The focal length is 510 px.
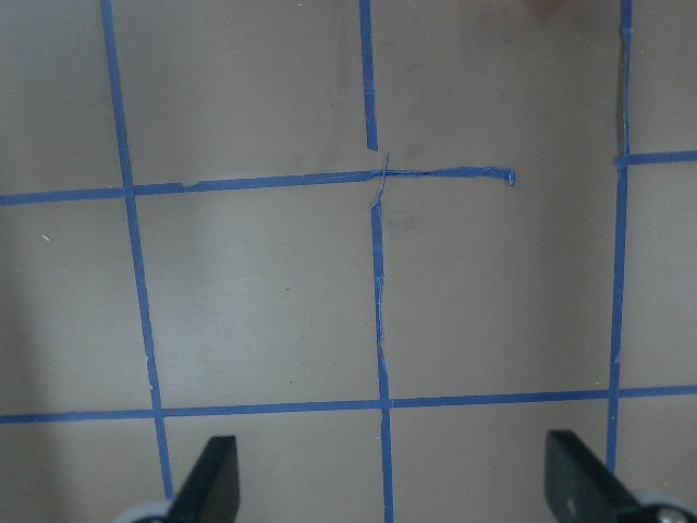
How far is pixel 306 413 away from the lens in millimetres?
542

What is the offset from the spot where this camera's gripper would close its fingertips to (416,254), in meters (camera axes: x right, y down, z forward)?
(0.054, -0.067, 0.346)

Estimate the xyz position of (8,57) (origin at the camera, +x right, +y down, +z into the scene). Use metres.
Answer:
(-0.330, -0.199, 0.485)

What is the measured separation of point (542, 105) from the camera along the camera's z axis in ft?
1.56

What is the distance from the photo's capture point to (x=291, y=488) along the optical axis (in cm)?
55.9

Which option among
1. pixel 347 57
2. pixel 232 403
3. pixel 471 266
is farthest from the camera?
pixel 232 403

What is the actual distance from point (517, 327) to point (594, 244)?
0.11 metres

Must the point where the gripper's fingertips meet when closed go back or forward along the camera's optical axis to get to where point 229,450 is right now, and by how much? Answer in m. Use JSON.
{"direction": "back", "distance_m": 0.024}

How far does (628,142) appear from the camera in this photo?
47.9 centimetres

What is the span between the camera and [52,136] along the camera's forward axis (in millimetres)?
497

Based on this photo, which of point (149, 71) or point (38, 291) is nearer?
point (149, 71)

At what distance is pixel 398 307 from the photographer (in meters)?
0.52

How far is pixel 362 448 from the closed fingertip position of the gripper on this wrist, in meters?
0.41

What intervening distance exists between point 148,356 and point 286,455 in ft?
0.60

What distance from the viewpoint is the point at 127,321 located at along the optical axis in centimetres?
53.0

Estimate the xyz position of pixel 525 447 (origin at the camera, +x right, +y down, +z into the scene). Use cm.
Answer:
(18.8, 19.7, 54.1)

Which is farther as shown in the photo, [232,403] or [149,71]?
[232,403]

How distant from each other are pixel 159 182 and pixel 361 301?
0.23m

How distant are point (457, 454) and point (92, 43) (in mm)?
556

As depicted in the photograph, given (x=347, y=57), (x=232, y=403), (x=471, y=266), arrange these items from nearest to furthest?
(x=347, y=57) → (x=471, y=266) → (x=232, y=403)

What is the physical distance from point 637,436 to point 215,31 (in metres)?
0.59

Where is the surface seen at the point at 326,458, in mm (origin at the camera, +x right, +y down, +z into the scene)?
(-26, 212, 551)

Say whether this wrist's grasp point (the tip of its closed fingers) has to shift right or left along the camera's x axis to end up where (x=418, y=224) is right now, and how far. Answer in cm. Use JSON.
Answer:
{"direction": "right", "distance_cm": 5.6}

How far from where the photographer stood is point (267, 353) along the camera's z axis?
20.92 inches

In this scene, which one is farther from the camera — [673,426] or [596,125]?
[673,426]

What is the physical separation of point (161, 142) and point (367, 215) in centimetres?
21.4

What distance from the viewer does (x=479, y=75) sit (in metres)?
0.47
